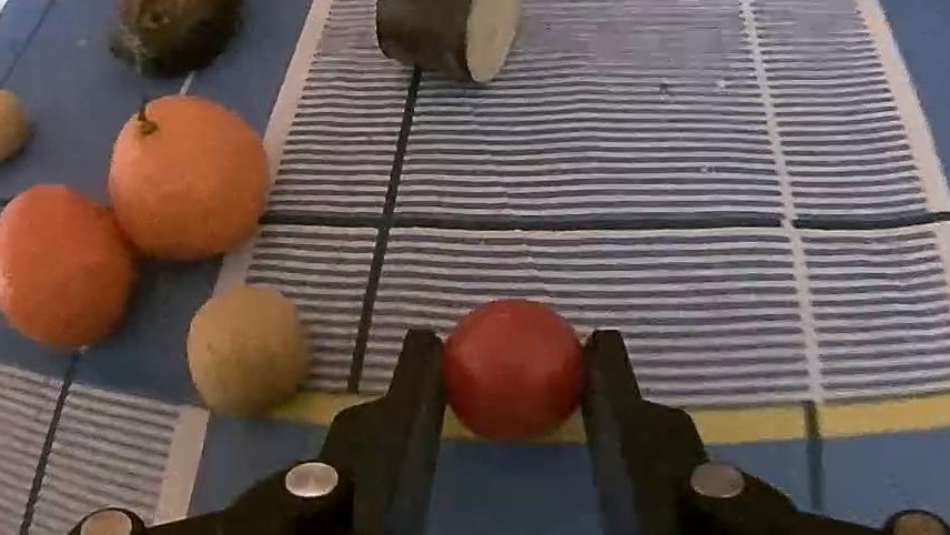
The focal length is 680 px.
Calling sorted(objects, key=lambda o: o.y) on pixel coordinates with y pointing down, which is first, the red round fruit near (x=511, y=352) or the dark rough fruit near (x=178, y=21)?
The dark rough fruit
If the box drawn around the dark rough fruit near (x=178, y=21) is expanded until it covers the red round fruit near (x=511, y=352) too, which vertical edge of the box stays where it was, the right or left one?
Left
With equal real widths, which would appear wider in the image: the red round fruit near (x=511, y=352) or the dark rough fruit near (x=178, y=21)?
The red round fruit
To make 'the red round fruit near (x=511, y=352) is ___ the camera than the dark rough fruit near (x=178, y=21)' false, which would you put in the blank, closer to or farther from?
Farther from
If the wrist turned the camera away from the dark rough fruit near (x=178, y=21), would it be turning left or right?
Right
